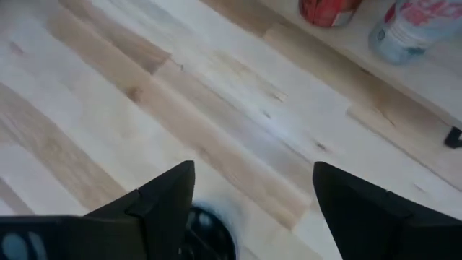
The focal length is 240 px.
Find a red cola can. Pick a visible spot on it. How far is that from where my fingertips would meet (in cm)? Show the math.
Where the fingertips would meet: at (256, 171), depth ≈ 10.9 cm
Red cola can: at (326, 13), depth ≈ 24.3 cm
Forward = object depth − fingertip depth = 24.3 − 10.9 = 13.4 cm
Right of the fingertips ≈ 8.7 cm
Down from the fingertips ≈ -14.2 cm
Straight-line distance = √(forward² + right² + down²) = √(13.4² + 8.7² + (-14.2)²) = 21.4 cm
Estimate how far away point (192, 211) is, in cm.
27.2
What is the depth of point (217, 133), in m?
0.297
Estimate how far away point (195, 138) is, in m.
0.297
